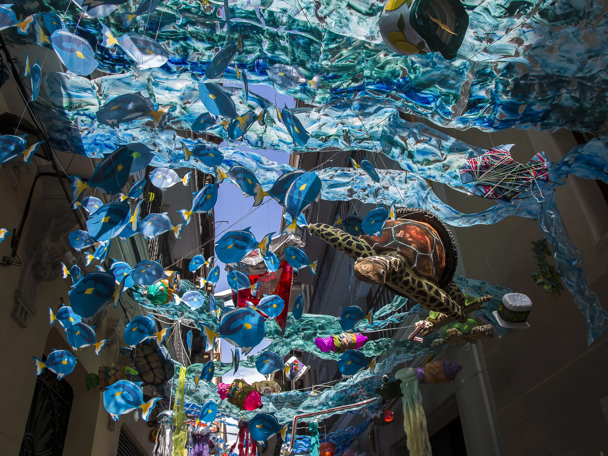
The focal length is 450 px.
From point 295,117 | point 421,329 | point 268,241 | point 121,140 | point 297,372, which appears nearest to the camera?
point 295,117

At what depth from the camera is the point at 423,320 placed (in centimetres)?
627

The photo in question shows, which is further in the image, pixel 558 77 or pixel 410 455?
pixel 410 455

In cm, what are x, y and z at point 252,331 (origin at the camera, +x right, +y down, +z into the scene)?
(-47, 96, 419)

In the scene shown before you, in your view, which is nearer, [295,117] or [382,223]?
[295,117]

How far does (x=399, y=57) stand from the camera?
3495 mm

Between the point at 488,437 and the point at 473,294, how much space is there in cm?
221

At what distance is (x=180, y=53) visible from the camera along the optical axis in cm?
343

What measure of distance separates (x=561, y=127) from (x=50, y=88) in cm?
425

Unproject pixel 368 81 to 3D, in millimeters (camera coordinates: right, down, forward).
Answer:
(520, -1176, 3614)

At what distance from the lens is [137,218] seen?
4599mm

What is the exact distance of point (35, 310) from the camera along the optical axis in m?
5.14

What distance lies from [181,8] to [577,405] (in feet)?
17.9

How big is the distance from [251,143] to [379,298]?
785cm

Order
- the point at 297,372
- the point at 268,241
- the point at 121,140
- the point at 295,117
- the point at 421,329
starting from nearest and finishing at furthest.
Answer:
the point at 295,117
the point at 121,140
the point at 268,241
the point at 421,329
the point at 297,372

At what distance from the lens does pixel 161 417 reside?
7.69 m

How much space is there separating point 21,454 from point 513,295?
6006mm

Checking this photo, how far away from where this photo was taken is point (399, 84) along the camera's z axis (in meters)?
3.62

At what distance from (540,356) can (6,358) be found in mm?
6020

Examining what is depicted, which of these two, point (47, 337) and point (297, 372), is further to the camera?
point (297, 372)

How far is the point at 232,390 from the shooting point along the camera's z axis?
26.4 feet

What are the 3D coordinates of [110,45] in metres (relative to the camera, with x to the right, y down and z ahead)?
(-1.29, -1.21, 3.01)

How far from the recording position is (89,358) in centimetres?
696
